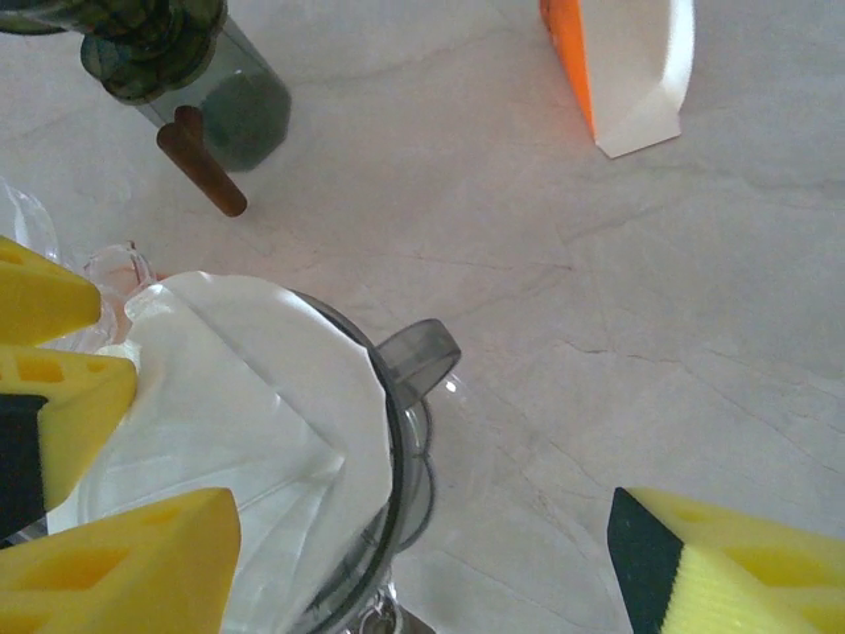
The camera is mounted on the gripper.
How far away does the filter at <252, 398> sit from the point where this was shot? A rough figure will do. Reply in plain English.
=> The estimated depth of the filter at <252, 398> from the camera is 14 cm.
If I want the fingers aimed exactly at the brown handle at <200, 159>, how do I shift them without going forward? A rough figure will do. Reply in plain English.
=> Depth aside, aligning with the brown handle at <200, 159> needs a move of 14 cm to the left and 2 cm up.
left shift needed to align gripper with the filter at <252, 398>?
=> yes
How far forward is the brown handle at <200, 159>, measured from the fingertips along where the gripper points? A rough figure will do. Reply in plain English.
=> The remaining forward travel before the fingers are even with the brown handle at <200, 159> is 26 cm.
